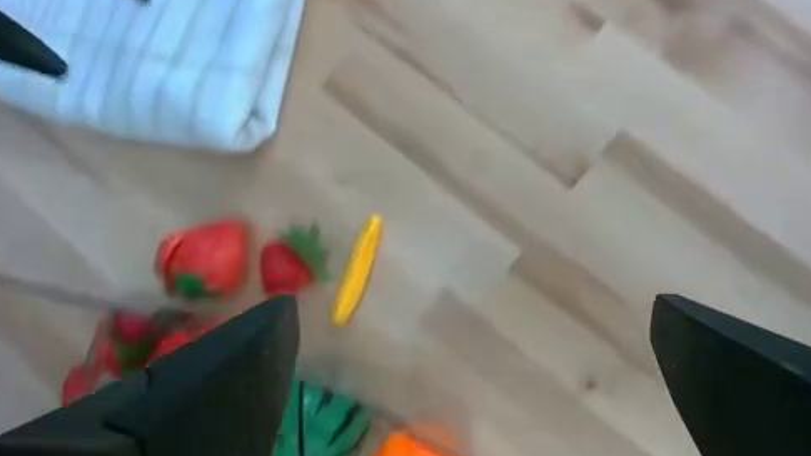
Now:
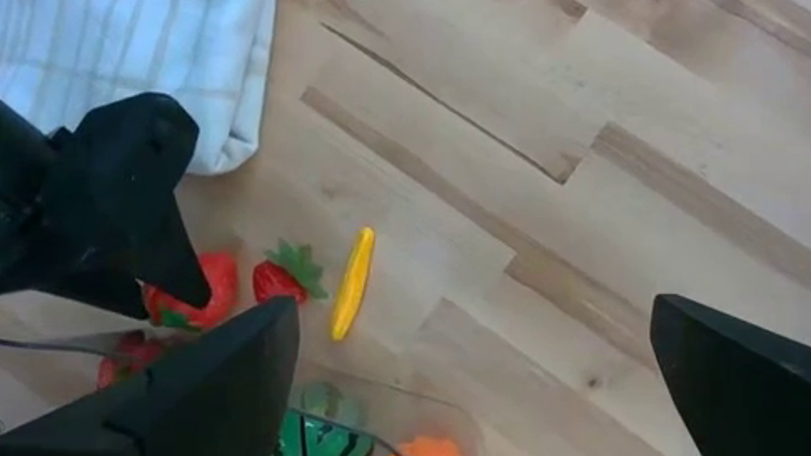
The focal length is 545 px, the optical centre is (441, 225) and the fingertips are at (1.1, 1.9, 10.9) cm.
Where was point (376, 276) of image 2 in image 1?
[381, 263]
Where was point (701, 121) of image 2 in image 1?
[708, 135]
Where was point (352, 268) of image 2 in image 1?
[359, 253]
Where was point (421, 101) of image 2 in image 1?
[439, 97]
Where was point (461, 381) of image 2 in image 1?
[460, 374]
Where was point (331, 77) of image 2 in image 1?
[353, 68]
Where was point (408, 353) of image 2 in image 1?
[408, 342]
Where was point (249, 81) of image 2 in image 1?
[274, 62]
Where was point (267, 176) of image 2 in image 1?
[282, 159]
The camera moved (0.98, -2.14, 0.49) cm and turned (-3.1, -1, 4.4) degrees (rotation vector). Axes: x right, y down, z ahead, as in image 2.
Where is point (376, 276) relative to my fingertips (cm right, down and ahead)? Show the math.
In image 1: (381, 263)
Lens distortion: small
With the camera's turn undone = (381, 263) rotated by (3.1, 1, -4.4) degrees = (393, 238)
Disparity in y = 238 - 276 = -38 px
Pixels from centre = 238 - 225 = 13 px
Depth = (focal length * move down - pixels from centre * move ahead) / disparity = (545 * (-2.14) - 13 * 0.49) / (-38) = (-1166.3 - 6.37) / (-38) = -1172.67 / (-38) = 30.9 cm
Right of the camera = (x - centre x) * depth / focal length = (376 - 441) * 30.9 / 545 = -3.7 cm
Down from the camera = (y - centre y) * depth / focal length = (276 - 225) * 30.9 / 545 = 2.9 cm
Offset = (right, down, depth) - fingertips = (-3.7, 2.9, 30.9) - (1.1, 1.9, 10.9) = (-4.8, 1.0, 20.0) cm
Between the fingers? no
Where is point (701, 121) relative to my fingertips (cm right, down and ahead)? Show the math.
In image 1: (708, 135)
Lens distortion: small
With the camera's turn undone = (708, 135) rotated by (3.1, 1, -4.4) degrees = (714, 82)
Disparity in y = 82 - 121 = -39 px
Pixels from centre = 82 - 225 = -143 px
Depth = (focal length * move down - pixels from centre * move ahead) / disparity = (545 * (-2.14) - (-143) * 0.49) / (-39) = (-1166.3 - (-70.07)) / (-39) = -1096.23 / (-39) = 28.1 cm
Right of the camera = (x - centre x) * depth / focal length = (701 - 441) * 28.1 / 545 = 13.4 cm
Down from the camera = (y - centre y) * depth / focal length = (121 - 225) * 28.1 / 545 = -5.4 cm
Offset = (right, down, depth) - fingertips = (13.4, -5.4, 28.1) - (1.1, 1.9, 10.9) = (12.3, -7.3, 17.2) cm
Between the fingers? no
